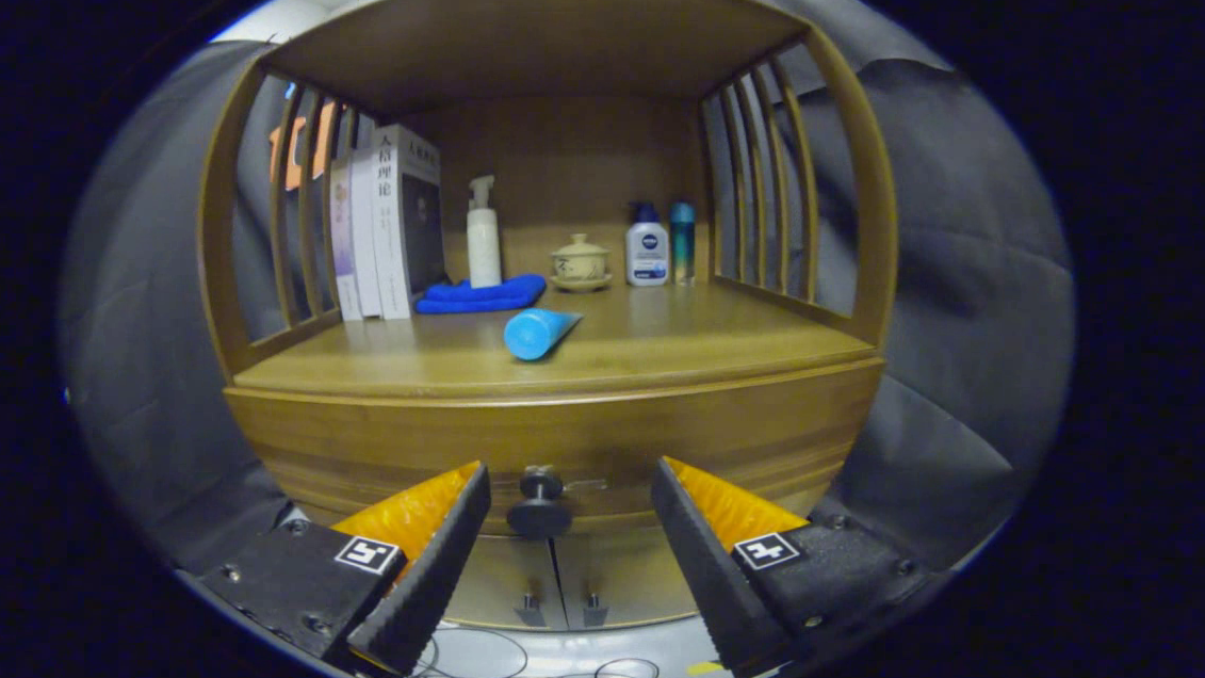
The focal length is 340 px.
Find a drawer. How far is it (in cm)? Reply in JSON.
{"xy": [562, 445], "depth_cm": 18.2}
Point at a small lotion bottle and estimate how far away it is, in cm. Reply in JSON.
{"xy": [647, 247], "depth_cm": 46.1}
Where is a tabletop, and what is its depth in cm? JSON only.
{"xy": [689, 343], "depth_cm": 23.2}
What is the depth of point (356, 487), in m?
0.190
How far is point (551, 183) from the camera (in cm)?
45.8
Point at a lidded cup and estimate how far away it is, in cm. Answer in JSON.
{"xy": [580, 261], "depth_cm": 42.4}
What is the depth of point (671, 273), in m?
0.508
